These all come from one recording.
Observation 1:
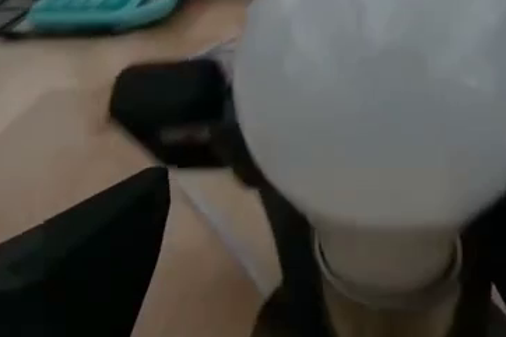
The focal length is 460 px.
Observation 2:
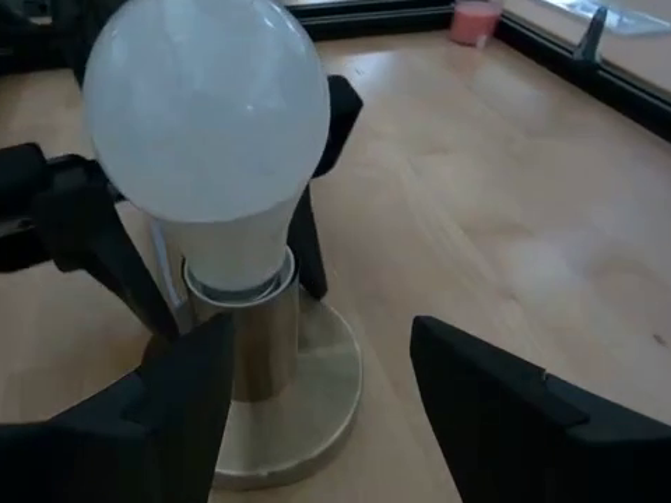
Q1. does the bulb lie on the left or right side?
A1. Left.

